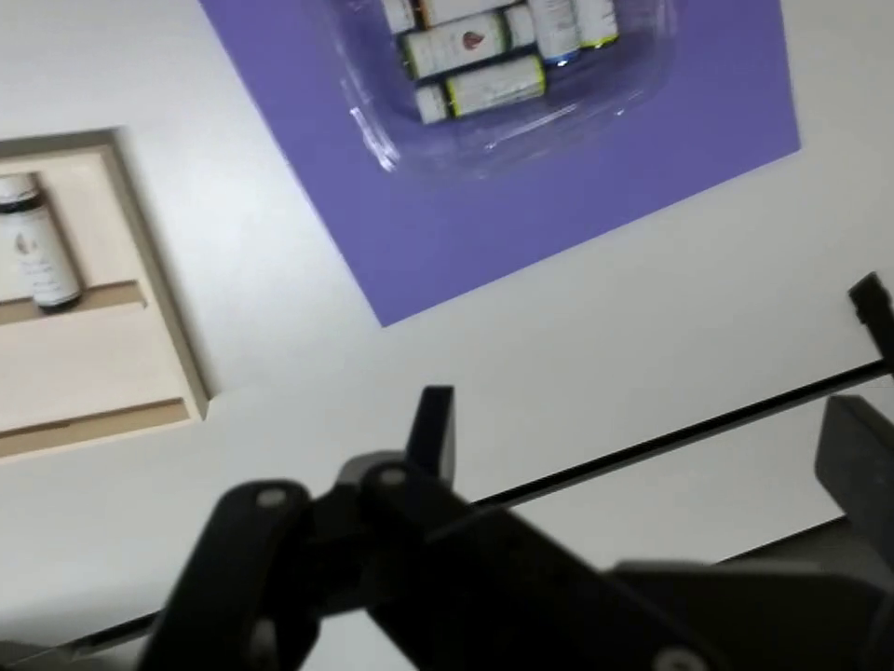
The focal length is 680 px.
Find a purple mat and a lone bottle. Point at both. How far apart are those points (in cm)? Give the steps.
Purple mat: pixel (473, 243), depth ~ 47.2 cm
Lone bottle: pixel (34, 246), depth ~ 38.9 cm
Difference in the image plane ~ 24.5 cm
Depth difference = 47.2 - 38.9 = 8.3 cm
Straight-line distance = sqrt(difference in the image plane**2 + depth difference**2) = sqrt(24.5**2 + 8.3**2) = 25.9 cm
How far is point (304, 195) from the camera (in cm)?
43.1
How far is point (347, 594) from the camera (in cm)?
11.5
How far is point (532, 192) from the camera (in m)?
0.465
